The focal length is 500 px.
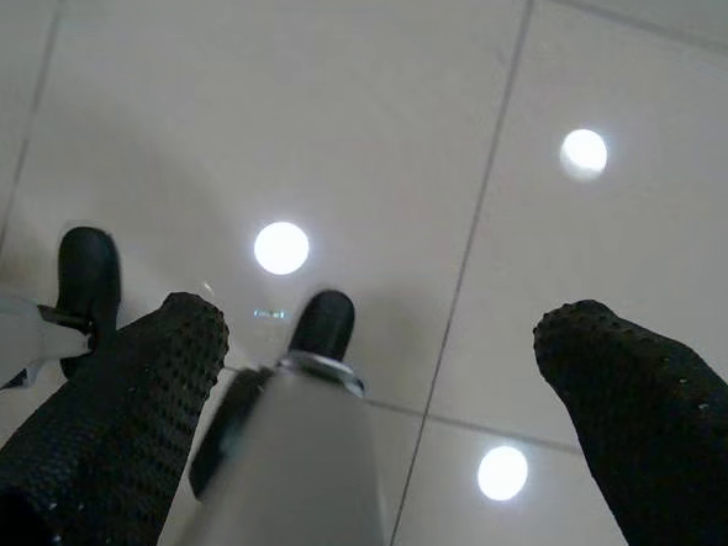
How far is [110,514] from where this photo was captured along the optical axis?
0.06 metres

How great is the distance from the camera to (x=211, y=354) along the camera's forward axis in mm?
95

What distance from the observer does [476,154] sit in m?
0.61

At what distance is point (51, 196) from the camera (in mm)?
577

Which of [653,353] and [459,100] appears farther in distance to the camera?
[459,100]

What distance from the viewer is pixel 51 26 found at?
1.868 feet

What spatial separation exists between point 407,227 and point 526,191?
0.506ft

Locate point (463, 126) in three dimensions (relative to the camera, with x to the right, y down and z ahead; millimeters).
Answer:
(120, -180, 607)

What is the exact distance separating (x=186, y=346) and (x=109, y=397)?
2.1 centimetres

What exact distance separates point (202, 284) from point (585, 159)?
0.50 metres

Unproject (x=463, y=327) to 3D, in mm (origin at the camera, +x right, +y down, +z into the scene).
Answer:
(121, 67, 614)

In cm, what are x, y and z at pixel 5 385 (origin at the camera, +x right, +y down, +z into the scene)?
(-30.4, 9.5, 40.7)

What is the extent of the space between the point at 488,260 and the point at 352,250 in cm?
16.8

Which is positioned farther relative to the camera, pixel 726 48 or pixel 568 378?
pixel 726 48

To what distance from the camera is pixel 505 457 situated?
0.62 meters

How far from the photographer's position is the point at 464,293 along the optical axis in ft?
2.02

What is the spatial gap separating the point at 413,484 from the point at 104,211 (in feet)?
1.67

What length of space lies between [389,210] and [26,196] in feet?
1.42

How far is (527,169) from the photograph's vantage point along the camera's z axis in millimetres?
615

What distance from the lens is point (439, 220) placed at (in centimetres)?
60.9
